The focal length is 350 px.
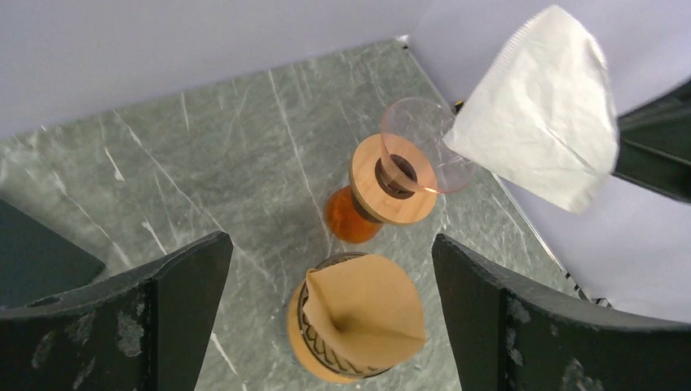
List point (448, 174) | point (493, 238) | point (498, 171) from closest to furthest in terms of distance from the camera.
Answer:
point (498, 171) < point (448, 174) < point (493, 238)

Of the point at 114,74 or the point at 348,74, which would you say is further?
the point at 348,74

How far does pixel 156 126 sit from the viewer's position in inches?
18.80

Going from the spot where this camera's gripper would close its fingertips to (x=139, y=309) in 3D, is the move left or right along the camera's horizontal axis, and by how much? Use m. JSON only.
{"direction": "left", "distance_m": 0.043}

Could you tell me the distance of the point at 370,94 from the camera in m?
0.67

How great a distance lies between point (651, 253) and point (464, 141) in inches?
23.95

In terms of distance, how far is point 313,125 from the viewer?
58.9 centimetres

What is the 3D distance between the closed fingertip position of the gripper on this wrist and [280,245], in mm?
351

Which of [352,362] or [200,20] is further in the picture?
[200,20]

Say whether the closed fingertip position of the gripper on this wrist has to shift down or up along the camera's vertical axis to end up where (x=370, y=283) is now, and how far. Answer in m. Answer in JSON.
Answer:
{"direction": "down", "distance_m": 0.060}

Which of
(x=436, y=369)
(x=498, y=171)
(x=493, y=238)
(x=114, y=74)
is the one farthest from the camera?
(x=493, y=238)

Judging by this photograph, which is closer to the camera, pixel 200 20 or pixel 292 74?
pixel 200 20

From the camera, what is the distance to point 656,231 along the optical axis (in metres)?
0.61

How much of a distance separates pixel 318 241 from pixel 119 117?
31.5cm

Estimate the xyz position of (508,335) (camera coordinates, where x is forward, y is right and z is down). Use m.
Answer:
(0.081, 0.038, 0.032)

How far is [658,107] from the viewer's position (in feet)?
0.71

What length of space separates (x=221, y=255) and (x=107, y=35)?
0.37 metres

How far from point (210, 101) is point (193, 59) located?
6.4 centimetres

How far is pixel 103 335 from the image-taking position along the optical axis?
0.07m

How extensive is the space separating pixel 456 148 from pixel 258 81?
412 millimetres

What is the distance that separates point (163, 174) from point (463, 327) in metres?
0.45

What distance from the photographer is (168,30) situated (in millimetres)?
412

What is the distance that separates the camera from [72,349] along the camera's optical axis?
63 mm

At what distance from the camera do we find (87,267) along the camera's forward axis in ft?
1.20

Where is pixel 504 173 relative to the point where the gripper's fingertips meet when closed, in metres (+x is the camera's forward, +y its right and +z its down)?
(0.111, 0.125, -0.036)

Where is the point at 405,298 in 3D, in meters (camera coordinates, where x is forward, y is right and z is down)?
(0.316, 0.055, 0.091)

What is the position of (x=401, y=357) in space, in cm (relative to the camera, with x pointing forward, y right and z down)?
(28.7, 4.6, 13.0)
